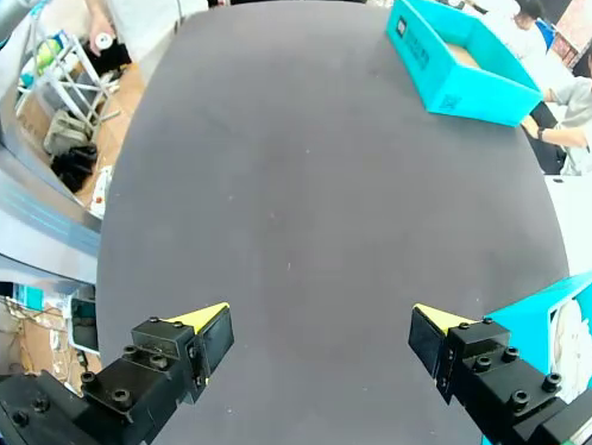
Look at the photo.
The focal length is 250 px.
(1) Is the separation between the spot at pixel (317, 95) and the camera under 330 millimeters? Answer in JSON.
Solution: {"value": false}
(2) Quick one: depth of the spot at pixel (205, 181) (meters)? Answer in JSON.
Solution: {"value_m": 0.383}
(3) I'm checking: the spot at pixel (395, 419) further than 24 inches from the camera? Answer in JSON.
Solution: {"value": false}
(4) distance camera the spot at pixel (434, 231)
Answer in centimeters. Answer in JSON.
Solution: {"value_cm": 35.0}
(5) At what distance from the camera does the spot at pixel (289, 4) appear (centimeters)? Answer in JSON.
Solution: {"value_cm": 60.9}
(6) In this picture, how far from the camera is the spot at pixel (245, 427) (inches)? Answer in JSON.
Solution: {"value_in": 10.3}
